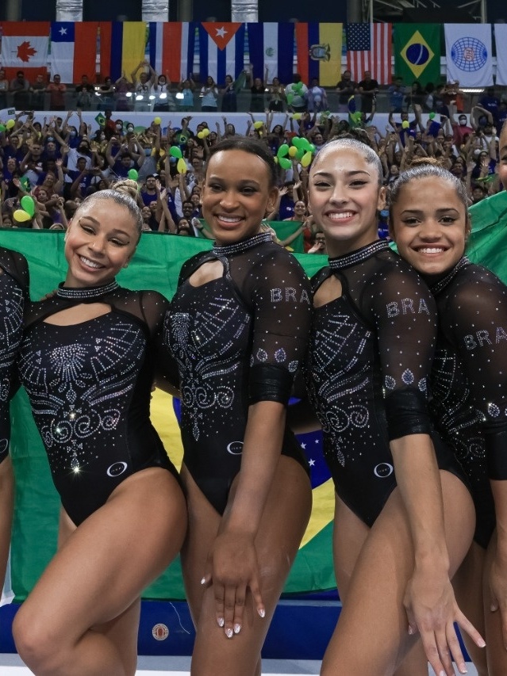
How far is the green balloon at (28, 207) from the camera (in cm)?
594.3
